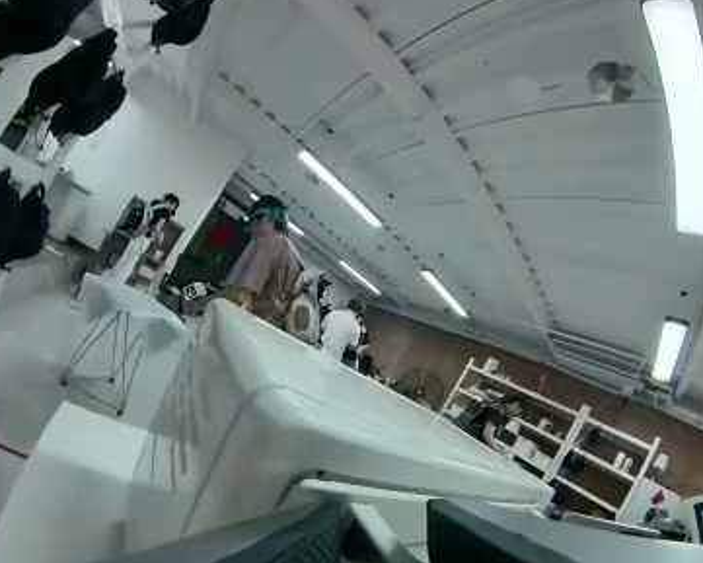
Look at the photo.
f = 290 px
Out of the spot at pixel (517, 232) and the spot at pixel (592, 115), which is closer in?
[A] the spot at pixel (517, 232)
[B] the spot at pixel (592, 115)
Answer:
B
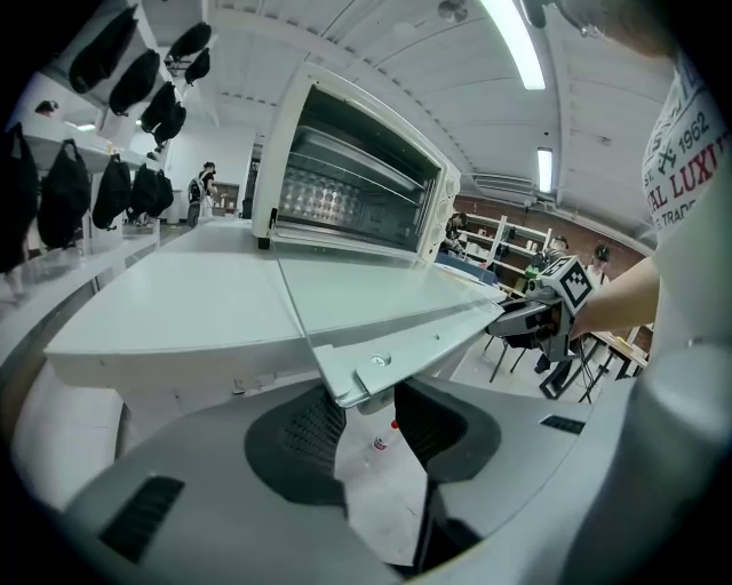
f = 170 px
Out of the spot at pixel (523, 303) and the spot at pixel (494, 160), which is closer in?
[A] the spot at pixel (523, 303)
[B] the spot at pixel (494, 160)
Answer:
A
